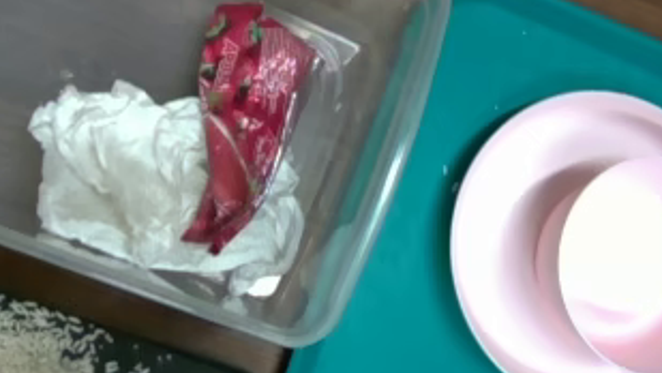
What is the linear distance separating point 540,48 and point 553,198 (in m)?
0.09

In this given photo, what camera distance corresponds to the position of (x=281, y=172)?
0.37 m

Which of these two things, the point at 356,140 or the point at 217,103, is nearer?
the point at 217,103

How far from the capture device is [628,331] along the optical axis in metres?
0.42

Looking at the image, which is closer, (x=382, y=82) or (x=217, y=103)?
(x=217, y=103)

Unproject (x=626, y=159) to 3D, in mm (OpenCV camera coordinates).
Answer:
(179, -16, 436)

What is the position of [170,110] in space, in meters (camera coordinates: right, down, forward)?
(-0.082, -0.038, 0.350)

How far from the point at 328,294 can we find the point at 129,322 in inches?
4.46

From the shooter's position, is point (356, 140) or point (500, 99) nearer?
point (356, 140)

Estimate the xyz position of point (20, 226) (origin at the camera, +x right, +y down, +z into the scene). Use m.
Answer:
(-0.167, 0.021, 0.362)

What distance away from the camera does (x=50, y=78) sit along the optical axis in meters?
0.37

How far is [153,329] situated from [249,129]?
124 millimetres

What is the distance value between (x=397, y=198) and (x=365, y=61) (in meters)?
0.08

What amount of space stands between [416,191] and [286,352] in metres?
0.12

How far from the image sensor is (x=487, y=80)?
43.2 cm

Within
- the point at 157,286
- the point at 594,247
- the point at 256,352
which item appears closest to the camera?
the point at 157,286

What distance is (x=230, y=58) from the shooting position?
363 millimetres

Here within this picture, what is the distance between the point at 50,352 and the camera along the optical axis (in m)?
0.36

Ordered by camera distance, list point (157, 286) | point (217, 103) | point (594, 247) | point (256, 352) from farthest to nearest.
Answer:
point (594, 247) > point (256, 352) > point (217, 103) > point (157, 286)

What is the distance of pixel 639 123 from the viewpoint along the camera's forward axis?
0.43m

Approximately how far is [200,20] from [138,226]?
129 mm

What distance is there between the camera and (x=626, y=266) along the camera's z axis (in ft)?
1.40

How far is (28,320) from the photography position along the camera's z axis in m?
0.36
